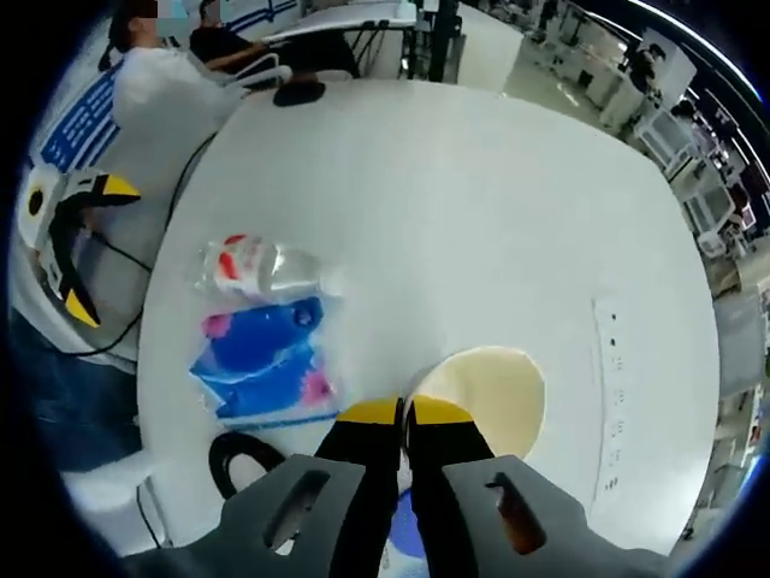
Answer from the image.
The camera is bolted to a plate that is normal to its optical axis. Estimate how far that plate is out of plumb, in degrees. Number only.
70

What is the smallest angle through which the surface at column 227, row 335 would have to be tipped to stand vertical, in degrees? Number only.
85

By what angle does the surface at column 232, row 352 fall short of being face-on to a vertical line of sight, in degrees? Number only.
32

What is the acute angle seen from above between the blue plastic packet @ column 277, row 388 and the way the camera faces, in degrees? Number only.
67

